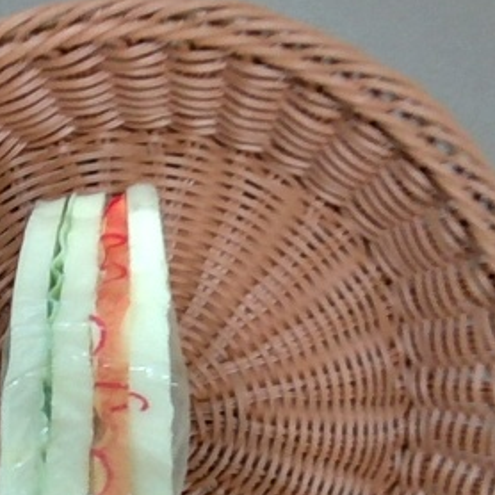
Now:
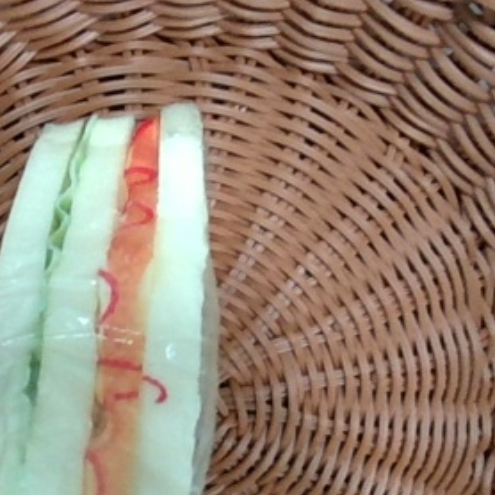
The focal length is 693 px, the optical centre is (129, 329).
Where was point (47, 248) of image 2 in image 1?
[48, 300]
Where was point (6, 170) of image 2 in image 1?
[5, 235]
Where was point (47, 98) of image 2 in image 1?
[36, 179]
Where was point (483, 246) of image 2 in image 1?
[388, 282]
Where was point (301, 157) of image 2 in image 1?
[239, 218]
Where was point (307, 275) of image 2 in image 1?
[247, 310]
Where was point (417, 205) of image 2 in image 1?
[332, 252]
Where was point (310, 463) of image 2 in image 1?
[258, 462]
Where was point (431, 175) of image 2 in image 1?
[343, 228]
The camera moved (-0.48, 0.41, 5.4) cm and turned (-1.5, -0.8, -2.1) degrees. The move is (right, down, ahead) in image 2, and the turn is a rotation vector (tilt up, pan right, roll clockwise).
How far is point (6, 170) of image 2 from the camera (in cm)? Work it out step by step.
In image 1: (5, 235)
Lens distortion: small
With the camera's turn undone = (5, 235) rotated by (1.5, 0.8, 2.1) degrees = (18, 212)
Shift in y = 212 - 170 = 42 px
Pixels from centre = 212 - 329 = -117 px
Depth = (focal length * move down - pixels from centre * move ahead) / shift = (693 * 0.41 - (-117) * 5.4) / 42 = (284.13 - (-631.8)) / 42 = 915.93 / 42 = 21.8 cm
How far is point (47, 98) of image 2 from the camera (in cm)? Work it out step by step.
In image 1: (36, 179)
Lens distortion: small
With the camera's turn undone = (36, 179) rotated by (1.5, 0.8, 2.1) degrees = (51, 157)
Shift in y = 157 - 98 = 59 px
Pixels from centre = 157 - 329 = -172 px
Depth = (focal length * move down - pixels from centre * move ahead) / shift = (693 * 0.41 - (-172) * 5.4) / 59 = (284.13 - (-928.8)) / 59 = 1212.93 / 59 = 20.6 cm
